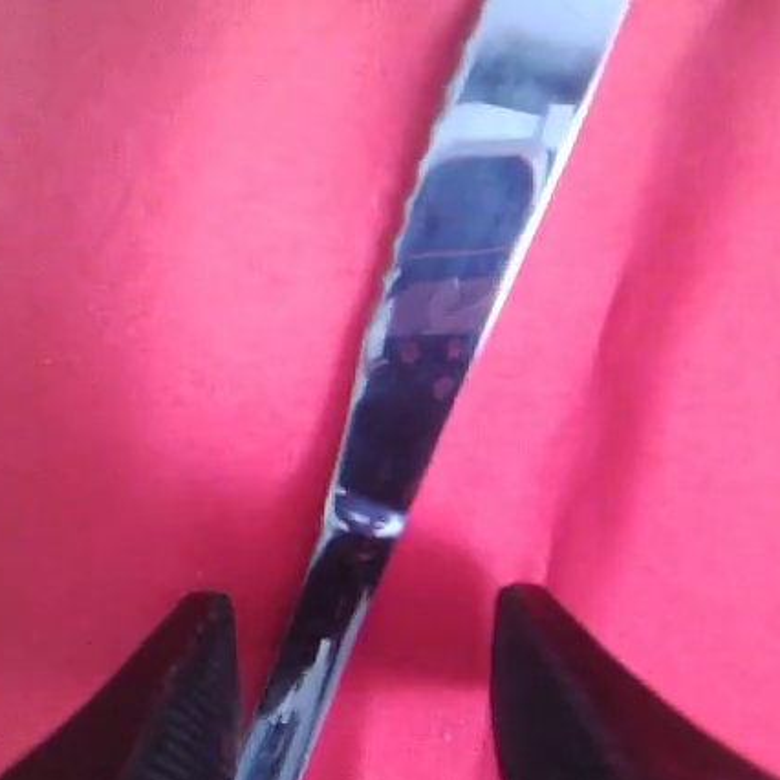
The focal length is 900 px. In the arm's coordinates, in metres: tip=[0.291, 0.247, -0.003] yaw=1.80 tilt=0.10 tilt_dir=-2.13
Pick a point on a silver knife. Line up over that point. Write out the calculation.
Silver knife: at (535, 54)
Spot straight below the gripper: (364, 647)
Gap right in the image ~ 0.017 m
Gap up in the image ~ 0.076 m
Image right, in the arm's axes = (cos(yaw), sin(yaw)) = (cos(1.80), sin(1.80)) = (-0.227, 0.974)
Image up, in the arm's axes = (-sin(yaw), cos(yaw)) = (-0.974, -0.227)
Move = gap right * image right + gap up * image up = 0.017 * (-0.227, 0.974) + 0.076 * (-0.974, -0.227) = (-0.078, -0.001) m
Target = tip + move = (0.291, 0.247) + (-0.078, -0.001) = (0.213, 0.246) m
Distance to move = sqrt((-0.078)**2 + (-0.001)**2) = 0.078 m
Already lined up (within 0.02 m)? 0.078 >= 0.02, so no
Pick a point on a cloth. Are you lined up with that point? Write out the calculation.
Cloth: at (81, 233)
Spot straight below the gripper: (364, 647)
Gap right in the image ~ -0.038 m
Gap up in the image ~ 0.054 m
Image right, in the arm's axes = (cos(yaw), sin(yaw)) = (cos(1.80), sin(1.80)) = (-0.227, 0.974)
Image up, in the arm's axes = (-sin(yaw), cos(yaw)) = (-0.974, -0.227)
Move = gap right * image right + gap up * image up = -0.038 * (-0.227, 0.974) + 0.054 * (-0.974, -0.227) = (-0.044, -0.049) m
Target = tip + move = (0.291, 0.247) + (-0.044, -0.049) = (0.247, 0.198) m
Distance to move = sqrt((-0.044)**2 + (-0.049)**2) = 0.066 m
Lined up (within 0.02 m)? 0.066 >= 0.02, so no
